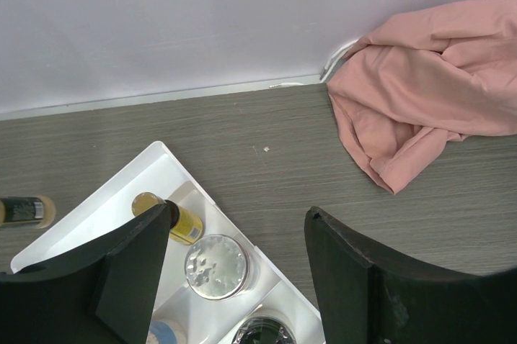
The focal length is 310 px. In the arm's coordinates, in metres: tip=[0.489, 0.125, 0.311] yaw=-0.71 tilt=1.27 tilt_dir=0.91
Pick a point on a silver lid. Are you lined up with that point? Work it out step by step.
Silver lid: pixel (215, 259)
Spot straight below the gripper: (268, 271)
Offset right in the picture ≈ -0.039 m
Offset up in the picture ≈ -0.003 m
Picture right, in the arm's axes = (cos(yaw), sin(yaw)) = (cos(-0.71), sin(-0.71)) = (0.758, -0.652)
Picture up, in the arm's axes = (-sin(yaw), cos(yaw)) = (0.652, 0.758)
Move = offset right × picture right + offset up × picture up = -0.039 × (0.758, -0.652) + (-0.003) × (0.652, 0.758) = (-0.032, 0.023) m
New position = tip + move = (0.489, 0.125) + (-0.032, 0.023) = (0.457, 0.148) m
Distance to move = √((-0.032)² + 0.023²) = 0.039 m
Lined up (within 0.02 m)? 0.039 ≥ 0.02, so no
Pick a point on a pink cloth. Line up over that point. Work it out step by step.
Pink cloth: pixel (443, 79)
Spot straight below the gripper: (268, 271)
Offset right in the picture ≈ 0.212 m
Offset up in the picture ≈ 0.194 m
Picture right, in the arm's axes = (cos(yaw), sin(yaw)) = (cos(-0.71), sin(-0.71)) = (0.758, -0.652)
Picture up, in the arm's axes = (-sin(yaw), cos(yaw)) = (0.652, 0.758)
Move = offset right × picture right + offset up × picture up = 0.212 × (0.758, -0.652) + 0.194 × (0.652, 0.758) = (0.287, 0.009) m
New position = tip + move = (0.489, 0.125) + (0.287, 0.009) = (0.776, 0.134) m
Distance to move = √(0.287² + 0.009²) = 0.287 m
Lined up before moving (within 0.02 m)? 0.287 ≥ 0.02, so no
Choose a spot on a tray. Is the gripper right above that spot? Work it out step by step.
Tray: pixel (153, 174)
Spot straight below the gripper: (268, 271)
Offset right in the picture ≈ -0.170 m
Offset up in the picture ≈ 0.145 m
Picture right, in the arm's axes = (cos(yaw), sin(yaw)) = (cos(-0.71), sin(-0.71)) = (0.758, -0.652)
Picture up, in the arm's axes = (-sin(yaw), cos(yaw)) = (0.652, 0.758)
Move = offset right × picture right + offset up × picture up = -0.170 × (0.758, -0.652) + 0.145 × (0.652, 0.758) = (-0.034, 0.221) m
New position = tip + move = (0.489, 0.125) + (-0.034, 0.221) = (0.455, 0.346) m
Distance to move = √((-0.034)² + 0.221²) = 0.224 m
Lined up (within 0.02 m)? 0.224 ≥ 0.02, so no
